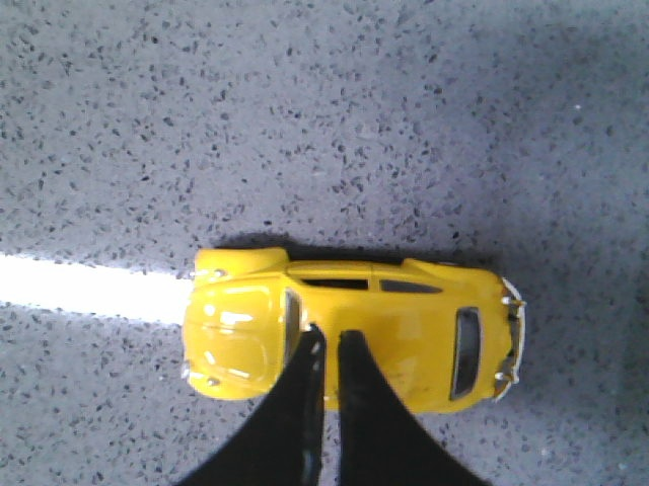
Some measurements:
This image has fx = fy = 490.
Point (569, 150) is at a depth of 17.3 cm.
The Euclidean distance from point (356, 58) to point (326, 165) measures 3.8 cm.
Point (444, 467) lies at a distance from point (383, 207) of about 11.6 cm.
